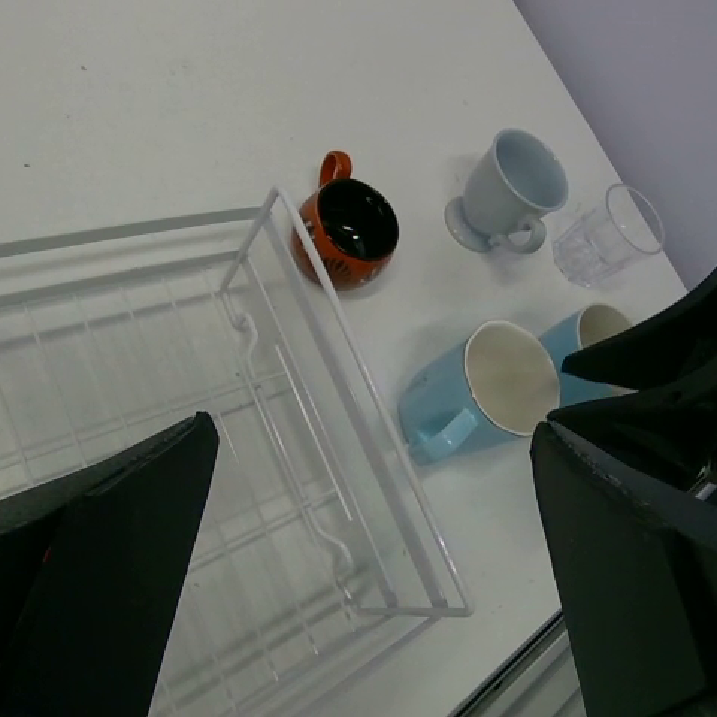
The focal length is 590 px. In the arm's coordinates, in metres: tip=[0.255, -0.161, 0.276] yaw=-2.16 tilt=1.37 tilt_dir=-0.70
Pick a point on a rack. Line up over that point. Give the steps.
Rack: at (70, 344)
Where the gripper would land: (180, 557)
Offset right in the image ≈ -0.091 m
Offset up in the image ≈ 0.123 m
Image right, in the arm's axes = (cos(yaw), sin(yaw)) = (cos(-2.16), sin(-2.16)) = (-0.556, -0.831)
Image up, in the arm's axes = (-sin(yaw), cos(yaw)) = (0.831, -0.556)
Move = offset right × image right + offset up × image up = -0.091 × (-0.556, -0.831) + 0.123 × (0.831, -0.556) = (0.153, 0.007) m
New position = tip + move = (0.255, -0.161) + (0.153, 0.007) = (0.408, -0.154) m
Distance to move = √(0.153² + 0.007²) = 0.153 m
Already lined up (within 0.02 m)? 0.153 ≥ 0.02, so no
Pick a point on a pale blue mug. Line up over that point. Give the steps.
Pale blue mug: at (454, 392)
Where the gripper would land: (180, 557)
Offset right in the image ≈ 0.141 m
Offset up in the image ≈ 0.105 m
Image right, in the arm's axes = (cos(yaw), sin(yaw)) = (cos(-2.16), sin(-2.16)) = (-0.556, -0.831)
Image up, in the arm's axes = (-sin(yaw), cos(yaw)) = (0.831, -0.556)
Move = offset right × image right + offset up × image up = 0.141 × (-0.556, -0.831) + 0.105 × (0.831, -0.556) = (0.009, -0.176) m
New position = tip + move = (0.255, -0.161) + (0.009, -0.176) = (0.264, -0.337) m
Distance to move = √(0.009² + (-0.176)²) = 0.176 m
Already lined up (within 0.02 m)? 0.176 ≥ 0.02, so no
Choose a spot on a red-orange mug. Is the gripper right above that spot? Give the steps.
Red-orange mug: at (348, 220)
Where the gripper would land: (180, 557)
Offset right in the image ≈ 0.083 m
Offset up in the image ≈ 0.273 m
Image right, in the arm's axes = (cos(yaw), sin(yaw)) = (cos(-2.16), sin(-2.16)) = (-0.556, -0.831)
Image up, in the arm's axes = (-sin(yaw), cos(yaw)) = (0.831, -0.556)
Move = offset right × image right + offset up × image up = 0.083 × (-0.556, -0.831) + 0.273 × (0.831, -0.556) = (0.181, -0.221) m
New position = tip + move = (0.255, -0.161) + (0.181, -0.221) = (0.436, -0.382) m
Distance to move = √(0.181² + (-0.221)²) = 0.286 m
Lined up (within 0.02 m)? 0.286 ≥ 0.02, so no
